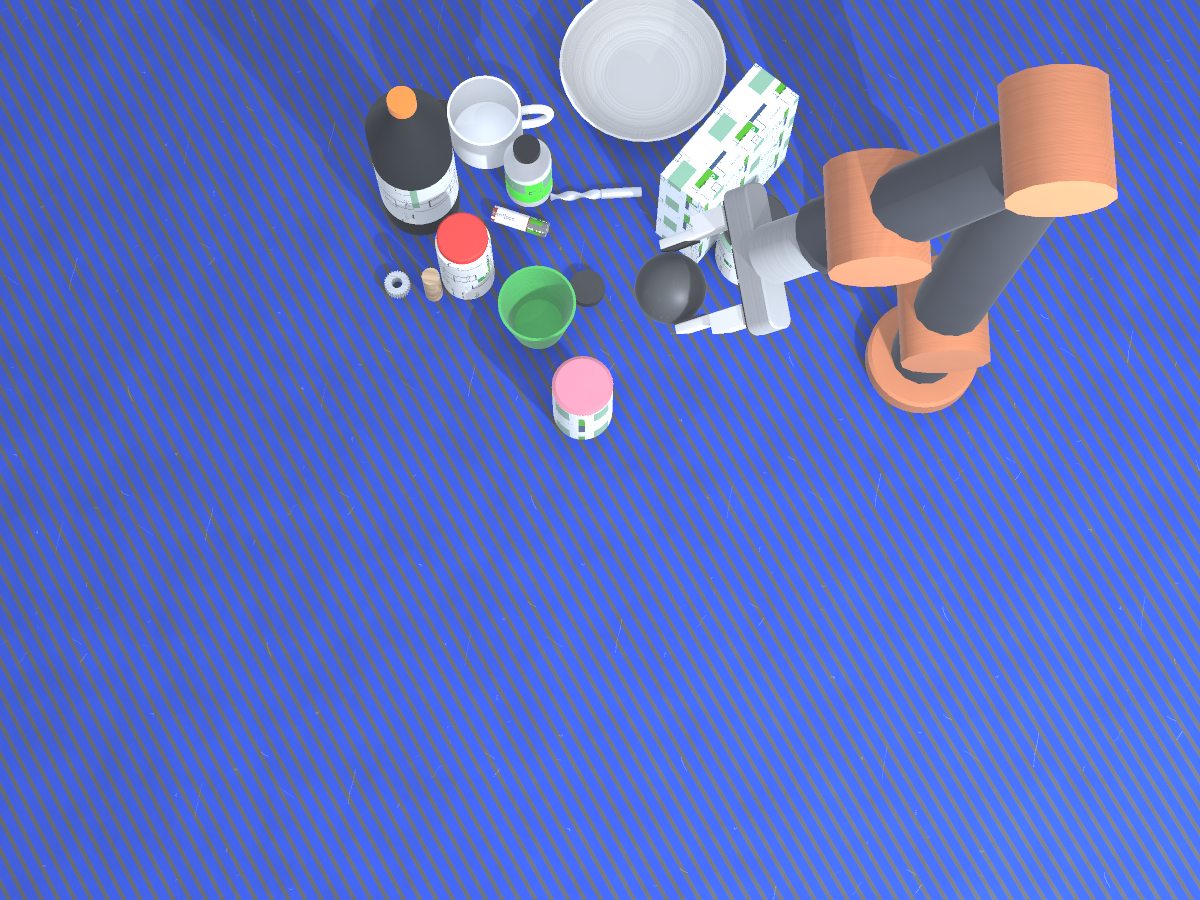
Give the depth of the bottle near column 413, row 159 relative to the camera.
2.51 metres
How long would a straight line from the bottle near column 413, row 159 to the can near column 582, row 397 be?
0.31 metres
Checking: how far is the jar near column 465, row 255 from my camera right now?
2.59 metres
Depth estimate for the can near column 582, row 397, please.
2.58 metres
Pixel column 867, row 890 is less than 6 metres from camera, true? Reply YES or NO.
YES
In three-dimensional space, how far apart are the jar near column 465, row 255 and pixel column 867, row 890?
0.81 metres
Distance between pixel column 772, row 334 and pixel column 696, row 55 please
0.34 metres
